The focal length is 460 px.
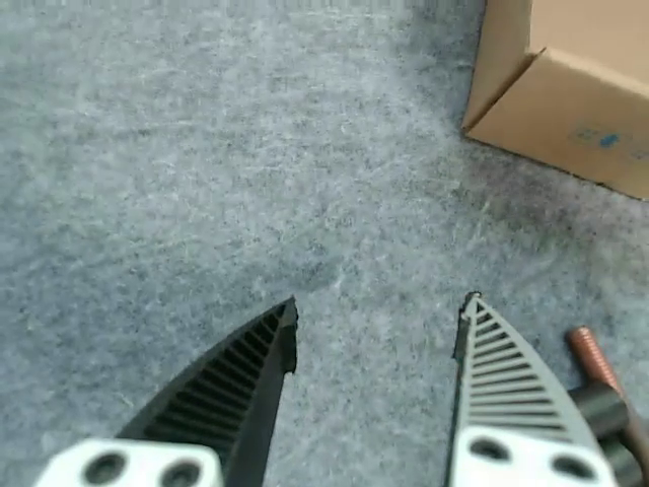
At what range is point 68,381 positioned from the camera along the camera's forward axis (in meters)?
0.146

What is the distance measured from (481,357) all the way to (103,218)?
134 mm

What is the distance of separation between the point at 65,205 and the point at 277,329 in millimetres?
99

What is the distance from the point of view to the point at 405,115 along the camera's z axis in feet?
0.651

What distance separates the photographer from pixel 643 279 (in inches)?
7.52

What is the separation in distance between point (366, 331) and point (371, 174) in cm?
6.4

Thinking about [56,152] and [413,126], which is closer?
[56,152]

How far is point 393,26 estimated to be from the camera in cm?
21.3

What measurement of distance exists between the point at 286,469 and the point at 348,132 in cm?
12.8

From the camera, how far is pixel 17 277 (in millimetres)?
153

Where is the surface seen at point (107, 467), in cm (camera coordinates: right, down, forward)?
(-3.5, 3.6, 7.4)

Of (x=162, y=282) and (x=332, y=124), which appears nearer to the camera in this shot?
(x=162, y=282)

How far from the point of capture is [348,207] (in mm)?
180

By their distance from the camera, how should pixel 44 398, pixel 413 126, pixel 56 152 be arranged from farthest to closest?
1. pixel 413 126
2. pixel 56 152
3. pixel 44 398

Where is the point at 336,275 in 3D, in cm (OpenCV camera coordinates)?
(0.4, 1.2, 17.0)

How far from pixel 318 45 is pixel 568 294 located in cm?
14.8

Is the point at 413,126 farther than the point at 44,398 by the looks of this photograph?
Yes

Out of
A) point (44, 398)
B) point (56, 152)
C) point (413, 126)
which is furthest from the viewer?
point (413, 126)

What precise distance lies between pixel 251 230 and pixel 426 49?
120mm

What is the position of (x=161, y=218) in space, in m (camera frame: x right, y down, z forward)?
(-0.059, -0.009, 0.167)

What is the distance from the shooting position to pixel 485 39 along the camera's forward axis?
205 mm

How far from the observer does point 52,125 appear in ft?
0.564

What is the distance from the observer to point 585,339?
0.174 metres
